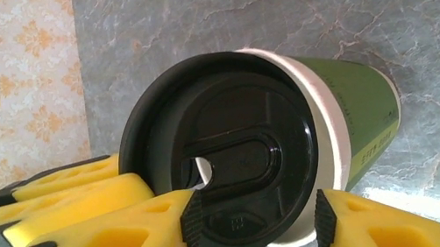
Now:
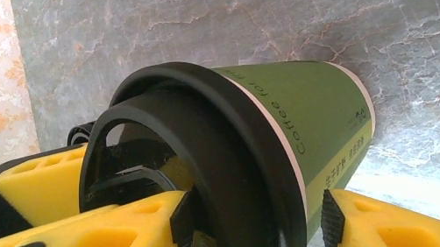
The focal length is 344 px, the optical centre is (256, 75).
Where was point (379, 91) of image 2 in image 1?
[415, 44]
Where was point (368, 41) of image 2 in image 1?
[403, 2]
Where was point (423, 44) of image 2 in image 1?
out of view
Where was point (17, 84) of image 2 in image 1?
[70, 89]
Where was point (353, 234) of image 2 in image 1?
on the gripper
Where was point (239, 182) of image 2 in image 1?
moved
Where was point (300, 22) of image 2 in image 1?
out of view
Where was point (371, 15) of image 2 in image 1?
out of view
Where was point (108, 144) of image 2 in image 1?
moved
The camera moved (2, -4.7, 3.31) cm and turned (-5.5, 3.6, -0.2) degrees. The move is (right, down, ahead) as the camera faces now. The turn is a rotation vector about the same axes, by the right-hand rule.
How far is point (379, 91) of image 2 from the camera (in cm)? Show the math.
Match in image 1: (415, 44)
Lens distortion: small
Corrected for the turn = (415, 44) rotated by (5.5, -3.6, 0.2) degrees = (391, 12)
Parallax in y = 12 - 91 = -79 px
Pixels from centre = 12 - 75 = -63 px
Depth = (focal length * move down - pixels from centre * move ahead) / parallax = (344 * (-4.7) - (-63) * 3.31) / (-79) = (-1616.8 - (-208.53)) / (-79) = -1408.27 / (-79) = 17.8 cm
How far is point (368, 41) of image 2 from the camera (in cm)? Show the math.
Match in image 1: (403, 2)
Lens distortion: small
Corrected for the turn = (403, 2) rotated by (5.5, -3.6, 0.2) degrees = (382, -31)
Parallax in y = -31 - 41 = -72 px
Pixels from centre = -31 - 75 = -106 px
Depth = (focal length * move down - pixels from centre * move ahead) / parallax = (344 * (-4.7) - (-106) * 3.31) / (-72) = (-1616.8 - (-350.86)) / (-72) = -1265.94 / (-72) = 17.6 cm
